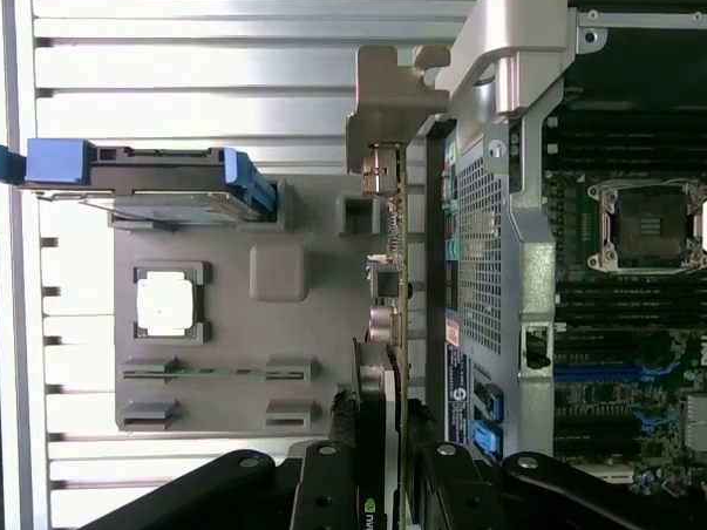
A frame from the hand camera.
If I'm looking through this camera, how far away is pixel (47, 392) in cm?
=> 38.1 cm
How much is the distance from the grey holder at (218, 330) to pixel (198, 501) in cm?
=> 29.9 cm
